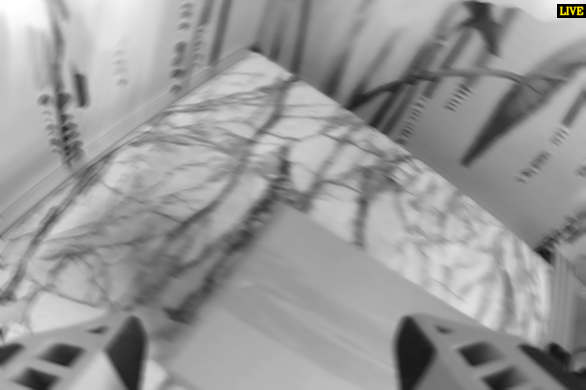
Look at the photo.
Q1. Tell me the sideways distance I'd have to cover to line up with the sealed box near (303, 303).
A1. Right 2.7 cm

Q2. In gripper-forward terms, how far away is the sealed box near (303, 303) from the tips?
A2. Approx. 7.3 cm

